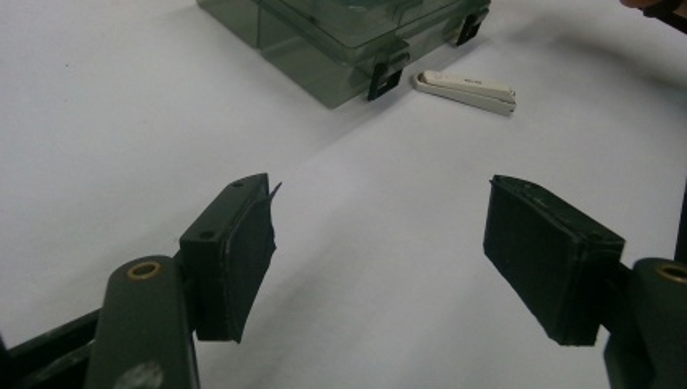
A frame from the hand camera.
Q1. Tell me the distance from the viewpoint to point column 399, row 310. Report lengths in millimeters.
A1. 147 millimeters.

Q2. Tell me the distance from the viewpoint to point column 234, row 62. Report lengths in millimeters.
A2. 209 millimeters.

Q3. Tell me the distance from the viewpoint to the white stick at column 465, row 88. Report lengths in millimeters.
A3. 233 millimeters.

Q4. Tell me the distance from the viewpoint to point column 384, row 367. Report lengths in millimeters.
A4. 133 millimeters.

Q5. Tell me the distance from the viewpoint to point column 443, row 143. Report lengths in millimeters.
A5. 213 millimeters.

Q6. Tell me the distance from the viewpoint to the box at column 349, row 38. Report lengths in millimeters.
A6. 173 millimeters.

